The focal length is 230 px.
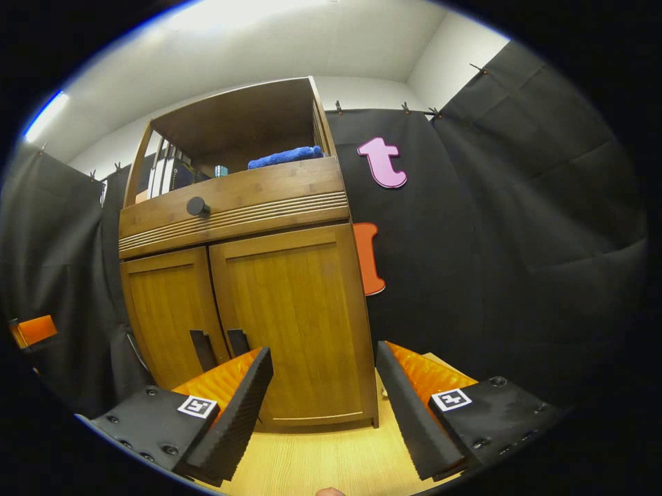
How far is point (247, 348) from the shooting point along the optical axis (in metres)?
0.348

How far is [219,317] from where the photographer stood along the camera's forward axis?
1.226 feet

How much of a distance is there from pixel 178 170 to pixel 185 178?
0.119ft

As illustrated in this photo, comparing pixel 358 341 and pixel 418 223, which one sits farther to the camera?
pixel 418 223

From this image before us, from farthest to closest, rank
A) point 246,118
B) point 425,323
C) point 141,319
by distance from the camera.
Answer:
point 425,323 → point 246,118 → point 141,319

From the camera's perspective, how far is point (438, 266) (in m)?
0.872

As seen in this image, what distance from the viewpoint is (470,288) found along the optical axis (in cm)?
85.3

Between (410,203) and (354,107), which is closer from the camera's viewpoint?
(410,203)

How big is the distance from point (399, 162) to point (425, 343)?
947 millimetres

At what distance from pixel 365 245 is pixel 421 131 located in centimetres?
81.6

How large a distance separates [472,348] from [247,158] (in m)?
1.433

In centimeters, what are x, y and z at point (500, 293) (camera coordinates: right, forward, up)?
(75.1, 73.5, -21.5)

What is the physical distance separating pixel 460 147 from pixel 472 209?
38.5 cm

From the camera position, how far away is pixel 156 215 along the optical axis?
1.235ft

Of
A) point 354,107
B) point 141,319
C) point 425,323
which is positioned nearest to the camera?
point 141,319

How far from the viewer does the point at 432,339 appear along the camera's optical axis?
841 millimetres

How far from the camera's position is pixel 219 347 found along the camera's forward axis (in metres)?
0.362

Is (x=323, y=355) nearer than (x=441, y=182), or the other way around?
(x=323, y=355)

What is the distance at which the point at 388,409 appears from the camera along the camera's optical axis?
1.636 feet

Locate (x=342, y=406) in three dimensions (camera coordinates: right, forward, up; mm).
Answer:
(32, 366, -394)

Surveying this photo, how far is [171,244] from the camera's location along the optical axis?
368 millimetres

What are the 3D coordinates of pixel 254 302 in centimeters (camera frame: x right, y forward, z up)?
(-14.0, 37.6, -11.3)

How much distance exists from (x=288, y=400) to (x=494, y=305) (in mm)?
921
